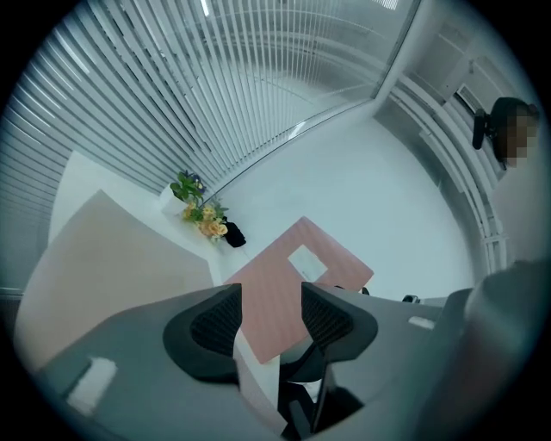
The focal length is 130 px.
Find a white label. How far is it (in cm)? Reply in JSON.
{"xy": [303, 259], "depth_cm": 30.5}
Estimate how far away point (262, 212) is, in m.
0.85
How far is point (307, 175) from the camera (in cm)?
89.4
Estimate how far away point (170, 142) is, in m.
0.27
